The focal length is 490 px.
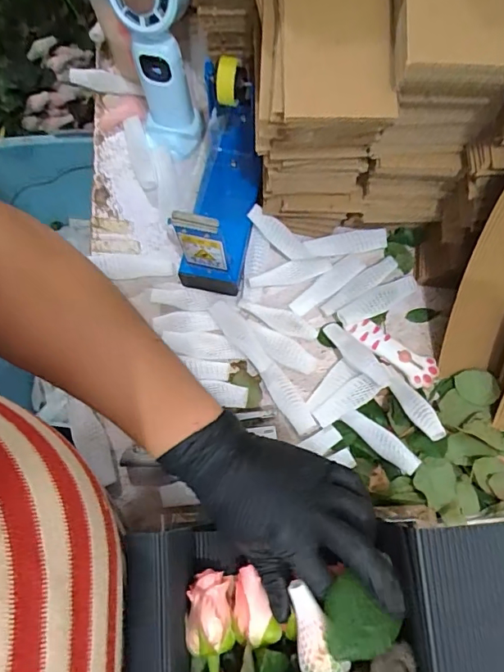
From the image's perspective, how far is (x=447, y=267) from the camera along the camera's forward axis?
1.625ft

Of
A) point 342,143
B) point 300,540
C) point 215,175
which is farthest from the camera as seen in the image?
point 215,175

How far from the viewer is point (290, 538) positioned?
279 millimetres

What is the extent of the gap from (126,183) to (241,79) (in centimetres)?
18.8

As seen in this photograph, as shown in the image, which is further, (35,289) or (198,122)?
(198,122)

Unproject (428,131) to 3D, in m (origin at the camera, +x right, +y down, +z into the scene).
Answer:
(0.148, -0.167, 0.416)

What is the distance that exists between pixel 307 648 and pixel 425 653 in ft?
0.222

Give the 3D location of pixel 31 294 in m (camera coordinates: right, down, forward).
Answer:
(-0.128, -0.022, 0.301)

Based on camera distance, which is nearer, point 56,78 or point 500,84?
point 500,84

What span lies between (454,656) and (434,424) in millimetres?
228

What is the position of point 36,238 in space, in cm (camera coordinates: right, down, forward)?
(-12.8, -5.6, 31.2)

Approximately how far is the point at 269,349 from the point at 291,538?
0.824 feet

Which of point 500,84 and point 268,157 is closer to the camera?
point 500,84

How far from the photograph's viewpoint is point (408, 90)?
0.365 m

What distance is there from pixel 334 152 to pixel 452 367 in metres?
0.241

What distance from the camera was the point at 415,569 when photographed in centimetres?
26.5

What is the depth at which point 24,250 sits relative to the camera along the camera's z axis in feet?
0.995

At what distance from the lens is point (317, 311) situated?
1.738 ft

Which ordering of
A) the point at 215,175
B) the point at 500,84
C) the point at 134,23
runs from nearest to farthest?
the point at 500,84
the point at 134,23
the point at 215,175

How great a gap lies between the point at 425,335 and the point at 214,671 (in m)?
0.381

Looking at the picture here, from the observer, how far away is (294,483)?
0.305m

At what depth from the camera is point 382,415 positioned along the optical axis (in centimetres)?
48.3

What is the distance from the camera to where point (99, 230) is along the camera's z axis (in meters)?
0.574
